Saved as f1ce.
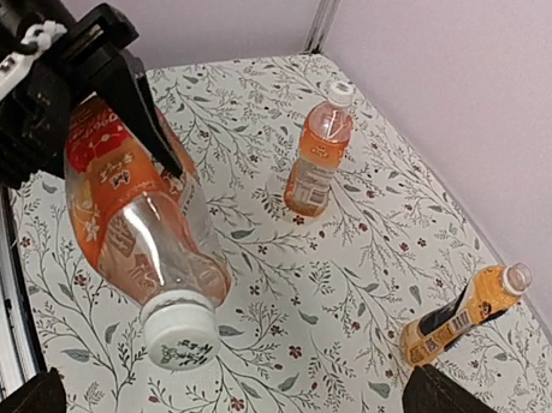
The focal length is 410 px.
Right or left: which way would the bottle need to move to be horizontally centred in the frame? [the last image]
Left

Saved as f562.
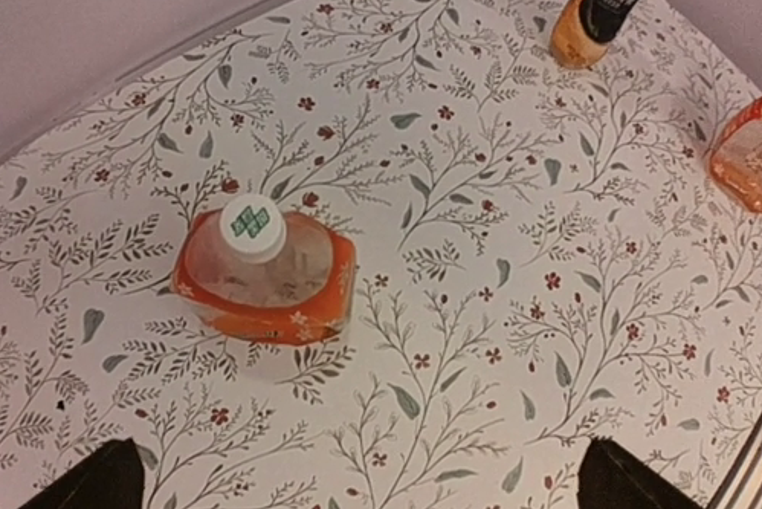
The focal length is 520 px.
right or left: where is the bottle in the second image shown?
Left

